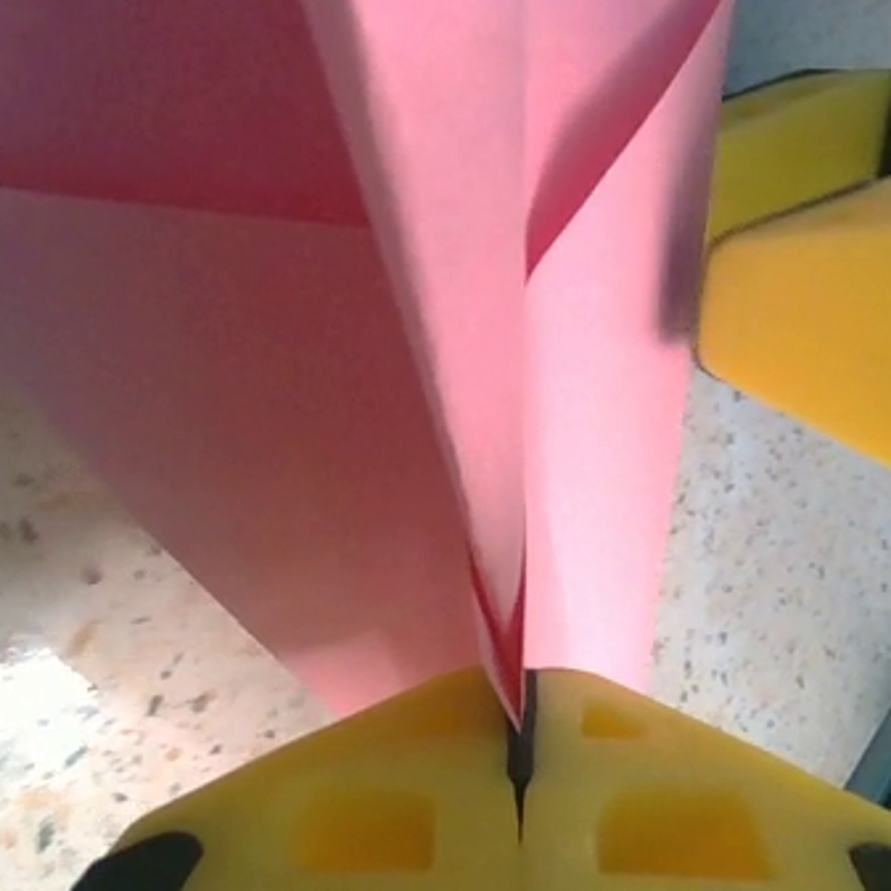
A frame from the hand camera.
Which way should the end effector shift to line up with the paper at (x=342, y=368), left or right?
Left
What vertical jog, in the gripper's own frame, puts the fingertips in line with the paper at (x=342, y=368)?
Up: 3.1 cm
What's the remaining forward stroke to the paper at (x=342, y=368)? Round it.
1 centimeter
